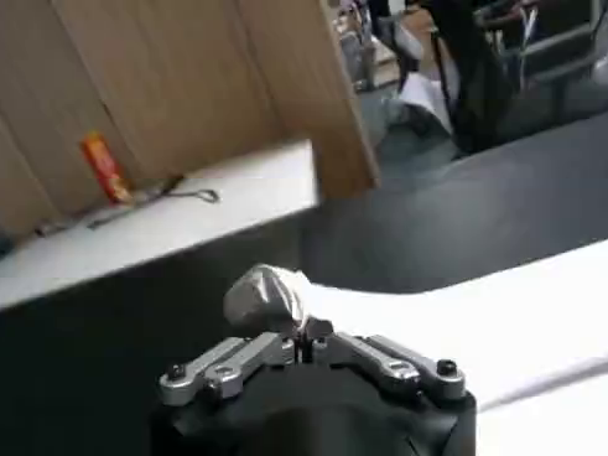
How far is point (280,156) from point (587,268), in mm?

769 mm

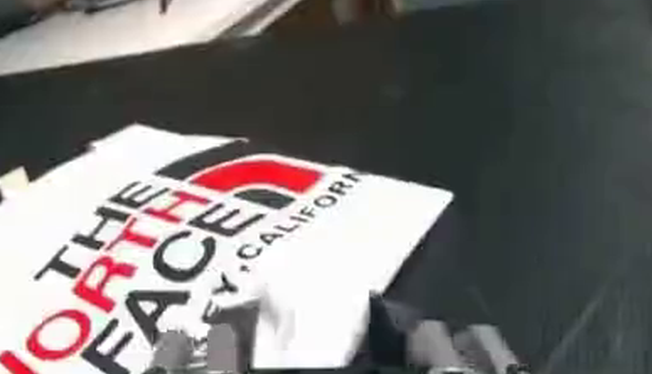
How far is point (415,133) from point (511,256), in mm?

132 mm

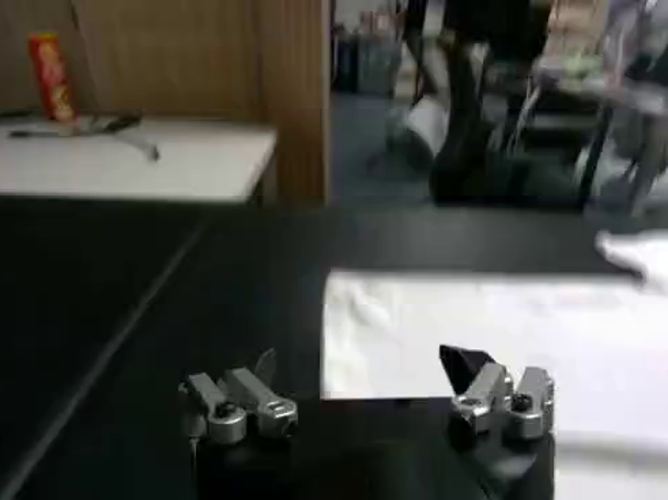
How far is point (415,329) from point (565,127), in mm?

3823 mm

